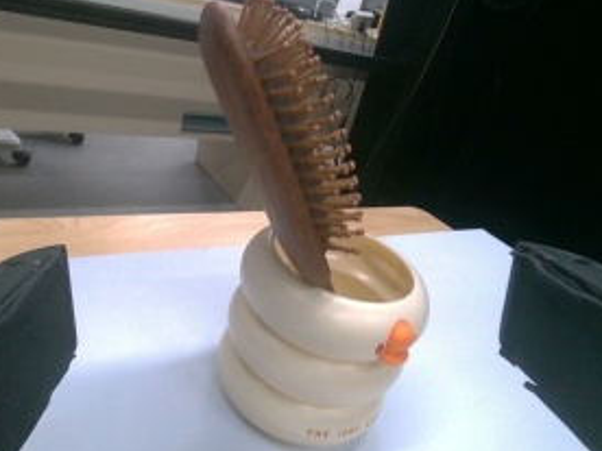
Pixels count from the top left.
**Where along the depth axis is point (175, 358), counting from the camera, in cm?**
I'd estimate 28.8 cm.

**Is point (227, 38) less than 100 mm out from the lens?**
no

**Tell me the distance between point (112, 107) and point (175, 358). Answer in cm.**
I get 122.7 cm.

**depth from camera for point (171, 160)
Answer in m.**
The depth is 2.113 m.

